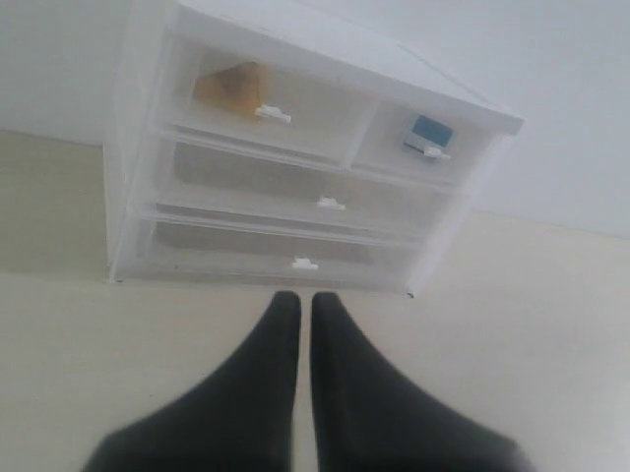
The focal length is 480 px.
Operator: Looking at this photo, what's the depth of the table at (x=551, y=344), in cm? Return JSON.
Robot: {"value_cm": 57.6}
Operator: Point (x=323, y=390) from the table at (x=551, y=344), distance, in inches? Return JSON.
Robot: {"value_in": 22.4}
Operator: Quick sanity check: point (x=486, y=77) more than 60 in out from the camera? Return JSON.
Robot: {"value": false}
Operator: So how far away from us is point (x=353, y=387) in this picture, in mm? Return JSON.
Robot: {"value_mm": 73}
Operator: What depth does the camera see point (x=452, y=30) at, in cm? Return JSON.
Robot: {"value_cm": 64.7}
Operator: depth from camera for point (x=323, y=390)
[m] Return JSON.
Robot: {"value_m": 0.095}
